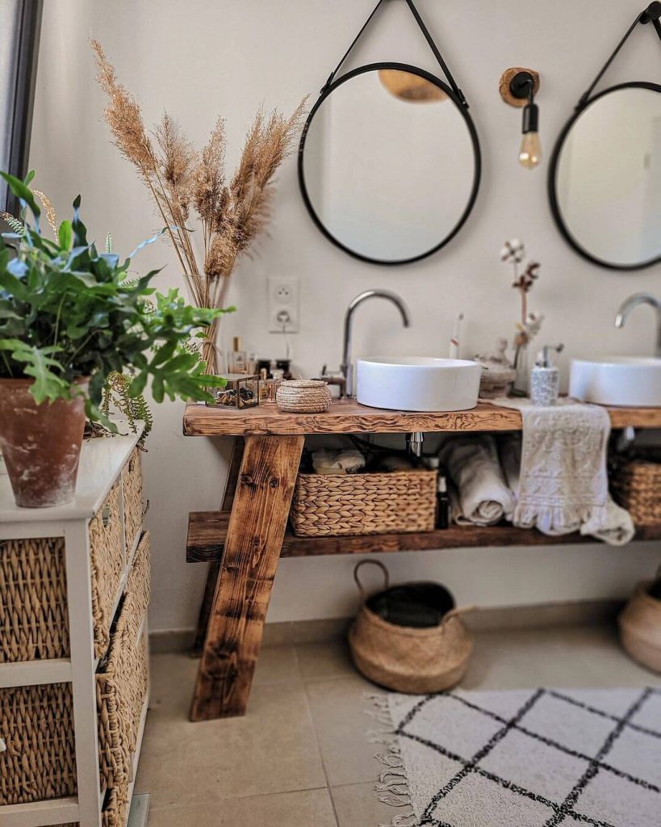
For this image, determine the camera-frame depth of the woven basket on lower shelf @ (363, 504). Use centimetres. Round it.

233

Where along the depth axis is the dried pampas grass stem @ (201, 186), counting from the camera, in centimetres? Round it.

227

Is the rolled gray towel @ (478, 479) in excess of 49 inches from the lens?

Yes

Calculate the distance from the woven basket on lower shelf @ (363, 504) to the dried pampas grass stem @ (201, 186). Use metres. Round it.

0.91

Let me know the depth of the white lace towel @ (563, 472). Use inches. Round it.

94

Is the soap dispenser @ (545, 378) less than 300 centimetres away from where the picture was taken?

Yes

